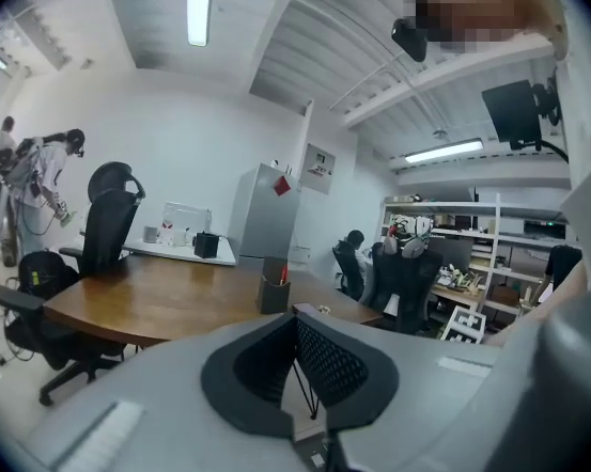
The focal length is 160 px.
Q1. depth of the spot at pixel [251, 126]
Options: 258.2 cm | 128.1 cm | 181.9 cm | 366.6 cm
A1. 181.9 cm

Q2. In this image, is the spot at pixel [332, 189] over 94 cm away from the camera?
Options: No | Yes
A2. Yes

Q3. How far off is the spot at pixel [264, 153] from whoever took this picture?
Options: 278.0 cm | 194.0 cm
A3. 194.0 cm

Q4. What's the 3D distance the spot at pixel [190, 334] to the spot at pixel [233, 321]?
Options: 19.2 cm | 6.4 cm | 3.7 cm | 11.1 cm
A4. 11.1 cm

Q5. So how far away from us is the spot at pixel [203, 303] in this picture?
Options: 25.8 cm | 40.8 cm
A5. 40.8 cm

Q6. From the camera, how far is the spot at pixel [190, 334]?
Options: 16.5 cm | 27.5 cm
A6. 27.5 cm

